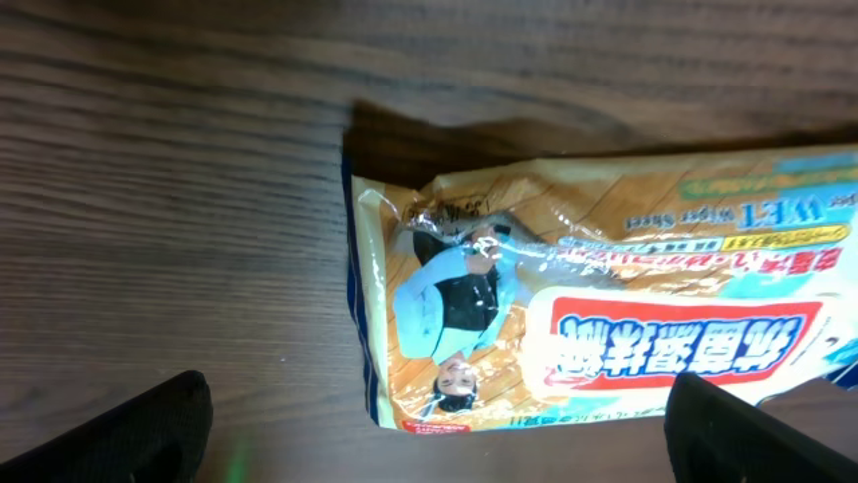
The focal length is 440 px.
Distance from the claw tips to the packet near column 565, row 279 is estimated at 6.3 centimeters.
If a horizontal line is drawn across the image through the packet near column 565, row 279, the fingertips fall below it.
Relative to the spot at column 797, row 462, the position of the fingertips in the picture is higher.
